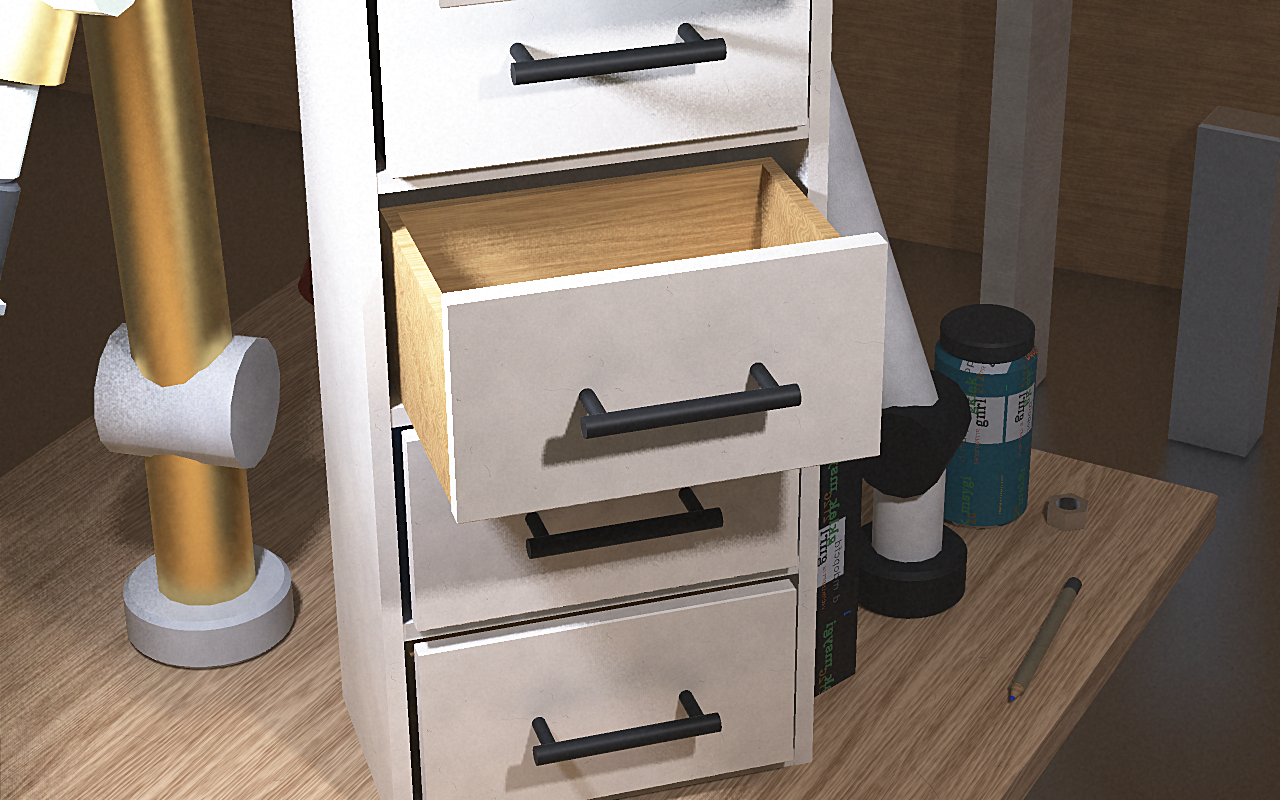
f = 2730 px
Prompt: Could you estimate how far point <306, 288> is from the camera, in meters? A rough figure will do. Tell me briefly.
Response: The estimated depth of point <306, 288> from the camera is 1.8 meters.

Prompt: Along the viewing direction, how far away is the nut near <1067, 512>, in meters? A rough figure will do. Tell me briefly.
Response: The nut near <1067, 512> has a depth from the camera of 1.8 meters.

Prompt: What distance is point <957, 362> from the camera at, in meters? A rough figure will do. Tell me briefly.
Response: The camera sees point <957, 362> at a depth of 1.8 meters.

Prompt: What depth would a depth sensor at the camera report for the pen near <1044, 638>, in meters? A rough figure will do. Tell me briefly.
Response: The pen near <1044, 638> sits 1.7 meters from the camera.

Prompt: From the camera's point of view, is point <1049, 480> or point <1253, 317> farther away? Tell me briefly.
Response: Of point <1253, 317> and point <1049, 480>, the one sitting further away is point <1253, 317>.

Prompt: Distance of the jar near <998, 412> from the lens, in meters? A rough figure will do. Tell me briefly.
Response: Relative to the camera, the jar near <998, 412> sits at a depth of 1.8 meters.

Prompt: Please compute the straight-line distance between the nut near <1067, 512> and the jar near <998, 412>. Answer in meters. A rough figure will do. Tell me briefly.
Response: The straight-line distance between the nut near <1067, 512> and the jar near <998, 412> is 0.1 meters.

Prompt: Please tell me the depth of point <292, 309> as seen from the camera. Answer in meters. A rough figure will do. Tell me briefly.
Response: The camera is separated from point <292, 309> by 2.2 meters.

